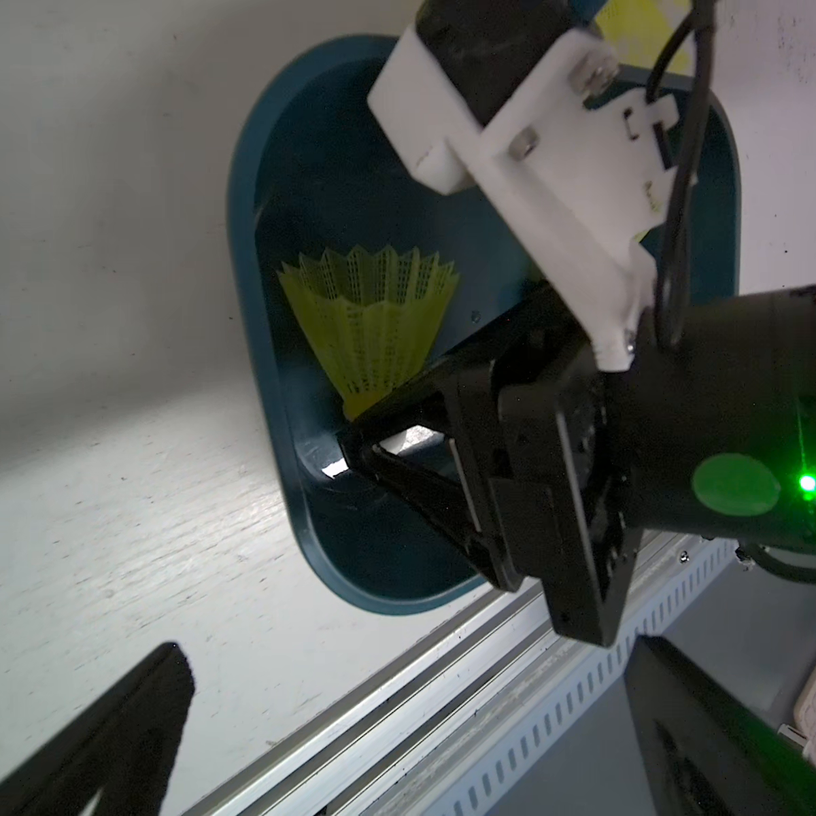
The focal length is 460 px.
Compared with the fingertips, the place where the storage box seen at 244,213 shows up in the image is higher.
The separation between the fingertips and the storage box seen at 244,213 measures 0.102 meters.
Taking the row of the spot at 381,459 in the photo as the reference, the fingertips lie below it.
